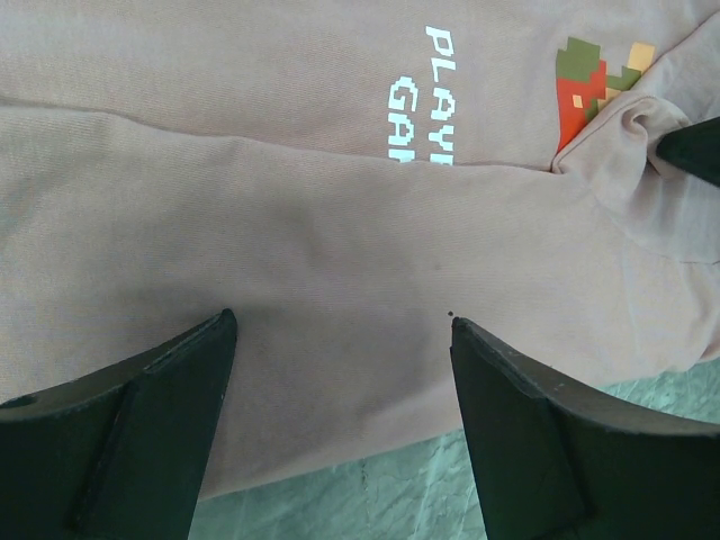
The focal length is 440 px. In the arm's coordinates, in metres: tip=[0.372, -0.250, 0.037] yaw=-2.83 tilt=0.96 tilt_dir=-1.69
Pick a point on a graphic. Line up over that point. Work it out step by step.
Graphic: pixel (586, 87)
Where the gripper would land: (313, 317)
Error right in the image ≈ 0.157 m
Error up in the image ≈ 0.116 m
Image right, in the arm's axes = (cos(yaw), sin(yaw)) = (cos(-2.83), sin(-2.83)) = (-0.952, -0.307)
Image up, in the arm's axes = (-sin(yaw), cos(yaw)) = (0.307, -0.952)
Move = error right · image right + error up · image up = 0.157 · (-0.952, -0.307) + 0.116 · (0.307, -0.952) = (-0.114, -0.159) m
New position = tip + move = (0.372, -0.250) + (-0.114, -0.159) = (0.258, -0.409) m
Length of the move = √((-0.114)² + (-0.159)²) = 0.196 m
Lined up already (within 0.02 m)? 0.196 ≥ 0.02, so no
